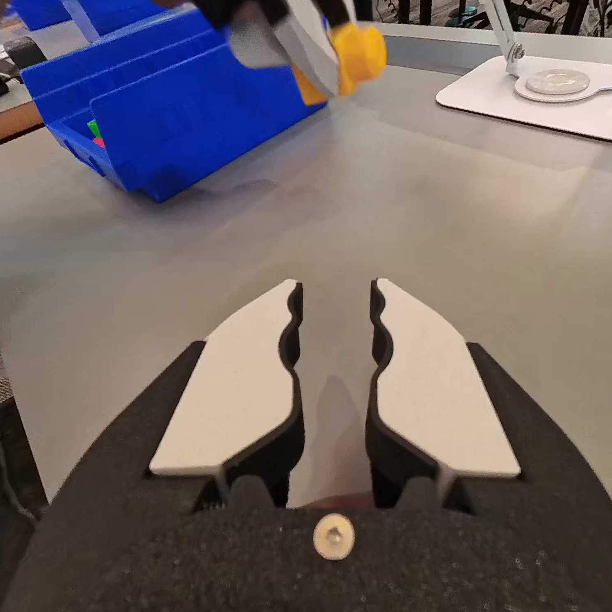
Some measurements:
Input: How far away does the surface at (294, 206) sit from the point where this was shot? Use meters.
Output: Approx. 0.316 meters
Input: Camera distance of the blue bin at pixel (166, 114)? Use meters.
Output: Approx. 0.319 meters
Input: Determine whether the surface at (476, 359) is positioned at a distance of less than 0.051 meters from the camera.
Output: No
